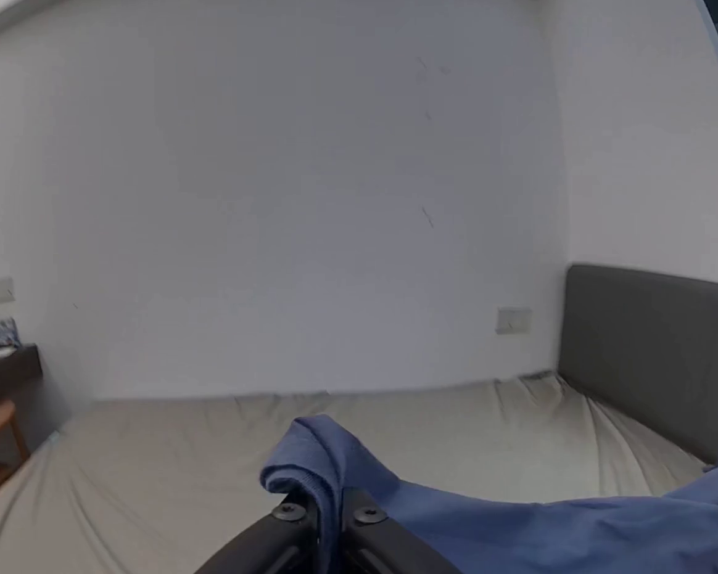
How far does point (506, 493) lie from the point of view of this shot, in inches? 26.5 inches or so.
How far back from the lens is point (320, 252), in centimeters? Looks like 122.4 centimeters.
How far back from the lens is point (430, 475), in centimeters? Approximately 76.6 centimeters.
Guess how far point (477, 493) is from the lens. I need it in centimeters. Around 68.3 centimeters.
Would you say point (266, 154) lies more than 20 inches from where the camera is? yes
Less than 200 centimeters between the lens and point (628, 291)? yes
